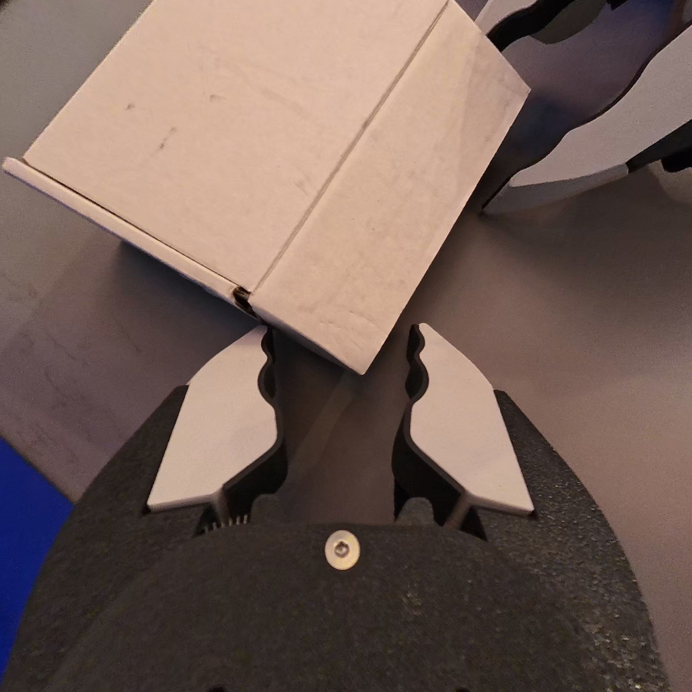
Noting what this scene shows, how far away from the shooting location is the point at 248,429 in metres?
0.075

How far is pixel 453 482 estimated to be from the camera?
0.064 metres

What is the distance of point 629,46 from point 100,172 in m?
0.291

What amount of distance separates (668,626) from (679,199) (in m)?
0.211

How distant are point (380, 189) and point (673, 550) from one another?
208 mm

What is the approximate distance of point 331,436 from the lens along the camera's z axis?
144mm

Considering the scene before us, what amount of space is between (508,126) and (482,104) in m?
0.015

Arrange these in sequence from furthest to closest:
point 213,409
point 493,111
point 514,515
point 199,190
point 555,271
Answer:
1. point 555,271
2. point 493,111
3. point 199,190
4. point 213,409
5. point 514,515

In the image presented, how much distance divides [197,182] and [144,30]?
0.060 meters

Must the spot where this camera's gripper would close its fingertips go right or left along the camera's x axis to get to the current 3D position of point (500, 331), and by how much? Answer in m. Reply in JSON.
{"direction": "right", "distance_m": 0.081}

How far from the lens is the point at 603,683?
0.122 feet

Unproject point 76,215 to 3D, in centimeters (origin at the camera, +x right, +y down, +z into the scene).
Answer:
(-15.2, -7.4, 16.4)

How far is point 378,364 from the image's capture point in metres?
0.149

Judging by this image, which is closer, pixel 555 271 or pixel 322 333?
pixel 322 333

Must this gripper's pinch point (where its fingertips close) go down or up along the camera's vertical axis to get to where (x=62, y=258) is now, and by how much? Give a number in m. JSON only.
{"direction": "up", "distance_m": 0.040}

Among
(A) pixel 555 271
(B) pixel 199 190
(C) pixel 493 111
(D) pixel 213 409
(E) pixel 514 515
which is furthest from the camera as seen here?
(A) pixel 555 271

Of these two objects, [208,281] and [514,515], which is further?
[208,281]

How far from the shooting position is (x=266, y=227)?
0.343 ft

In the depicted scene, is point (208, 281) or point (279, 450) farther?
point (208, 281)

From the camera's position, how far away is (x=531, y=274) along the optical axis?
0.509 feet

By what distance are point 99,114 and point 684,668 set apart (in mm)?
322

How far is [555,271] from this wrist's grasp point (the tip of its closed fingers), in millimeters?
118

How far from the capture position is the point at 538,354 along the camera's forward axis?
14.9 cm

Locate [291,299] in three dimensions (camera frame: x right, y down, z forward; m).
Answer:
(-0.020, -0.017, 0.105)

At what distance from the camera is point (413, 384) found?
10.6cm

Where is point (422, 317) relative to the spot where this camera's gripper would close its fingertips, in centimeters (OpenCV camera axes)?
(4.2, -0.7, 0.9)

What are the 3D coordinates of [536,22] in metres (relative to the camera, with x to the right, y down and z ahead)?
(0.083, -0.140, 0.126)
